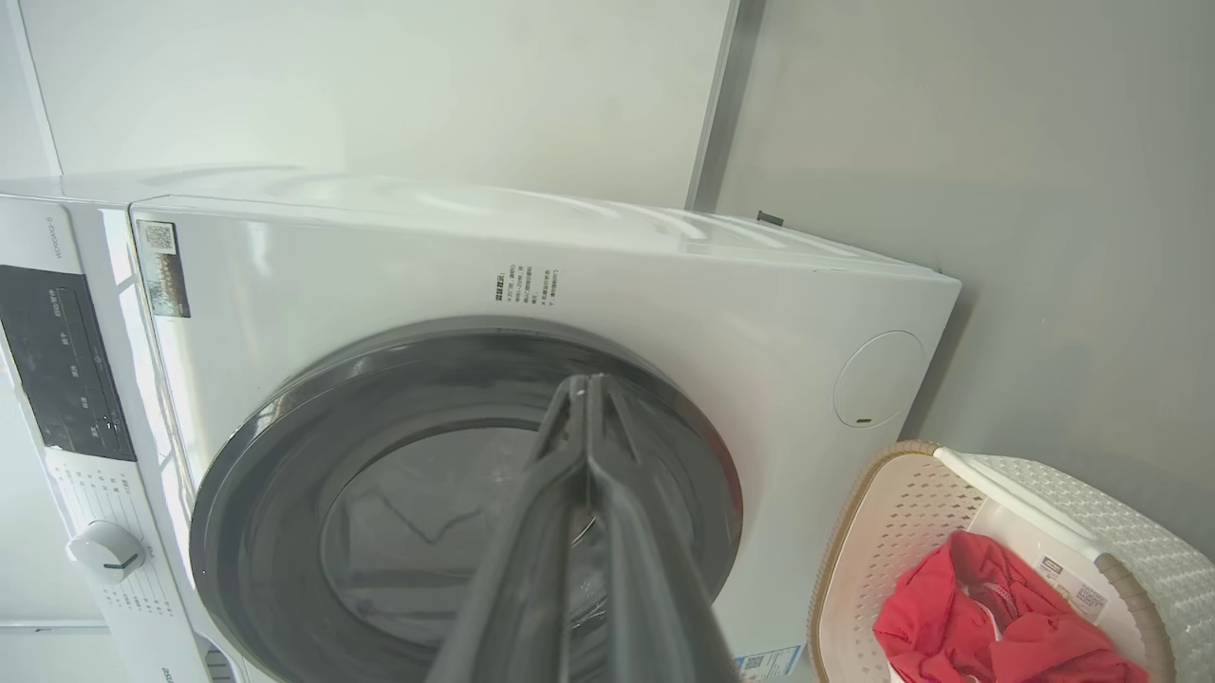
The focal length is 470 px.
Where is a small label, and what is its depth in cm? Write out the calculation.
Position in the image: (529, 283)
Endpoints: (496, 282), (558, 287)
Size in pixels = √((558 − 496)² + (287 − 282)²) = 62 px
Actual size ≈ 5.0 cm
Depth = focal length × actual size / size in pixels = 470 × 5.0 / 62 = 37.9 cm
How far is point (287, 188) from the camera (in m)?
0.408
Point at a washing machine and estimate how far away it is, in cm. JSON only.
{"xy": [297, 335], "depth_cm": 35.8}
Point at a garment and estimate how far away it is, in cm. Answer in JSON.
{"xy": [972, 594], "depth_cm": 40.9}
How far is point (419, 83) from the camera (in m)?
0.802
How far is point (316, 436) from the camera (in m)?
0.370
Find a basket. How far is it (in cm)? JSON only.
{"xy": [1128, 572], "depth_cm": 22.1}
